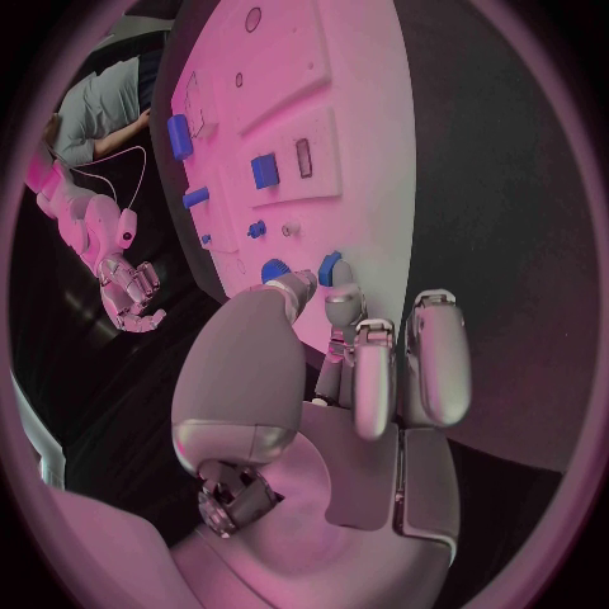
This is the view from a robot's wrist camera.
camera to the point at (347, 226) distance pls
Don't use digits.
Fourteen centimetres.

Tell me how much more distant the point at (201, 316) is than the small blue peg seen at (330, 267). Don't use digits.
Eighty-eight centimetres.

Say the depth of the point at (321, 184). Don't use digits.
Twelve centimetres.

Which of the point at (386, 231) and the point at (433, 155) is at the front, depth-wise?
The point at (433, 155).

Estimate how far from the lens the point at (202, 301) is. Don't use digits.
One hundred eleven centimetres.

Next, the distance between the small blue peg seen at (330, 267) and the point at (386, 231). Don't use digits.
Six centimetres.

